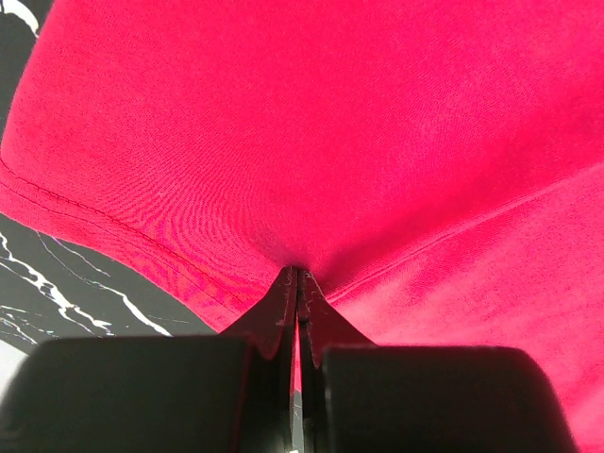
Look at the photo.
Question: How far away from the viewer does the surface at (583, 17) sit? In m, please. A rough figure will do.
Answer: 0.08 meters.

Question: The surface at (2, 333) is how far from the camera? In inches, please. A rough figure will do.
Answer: 10 inches.

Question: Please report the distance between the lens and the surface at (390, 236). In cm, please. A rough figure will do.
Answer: 12 centimeters.

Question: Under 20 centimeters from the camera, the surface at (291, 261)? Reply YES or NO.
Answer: YES.

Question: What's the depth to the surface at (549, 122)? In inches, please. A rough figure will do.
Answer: 4 inches.

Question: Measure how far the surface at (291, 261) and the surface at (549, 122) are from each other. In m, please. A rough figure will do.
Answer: 0.09 meters.

